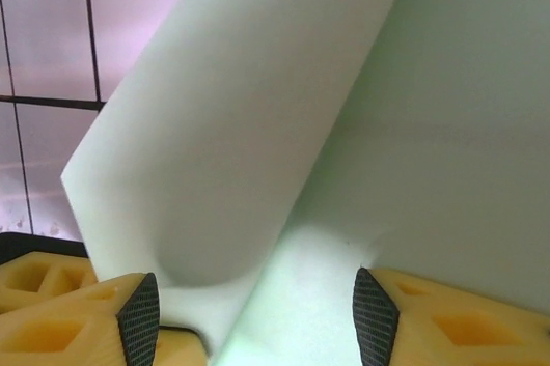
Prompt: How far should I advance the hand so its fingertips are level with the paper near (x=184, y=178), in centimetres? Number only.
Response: 1.4

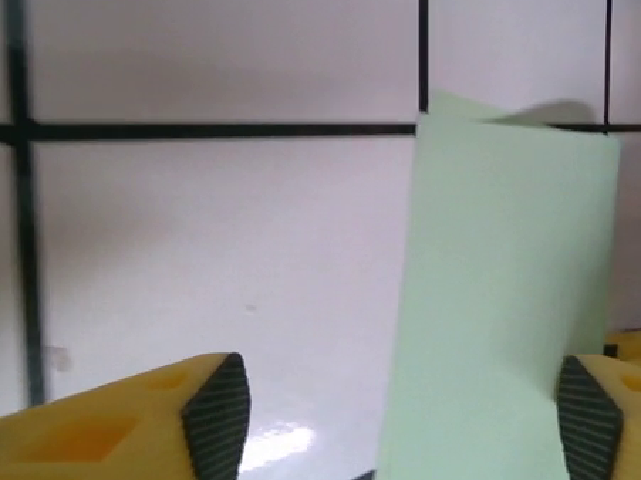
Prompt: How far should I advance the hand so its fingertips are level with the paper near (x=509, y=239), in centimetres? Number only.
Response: 9.6

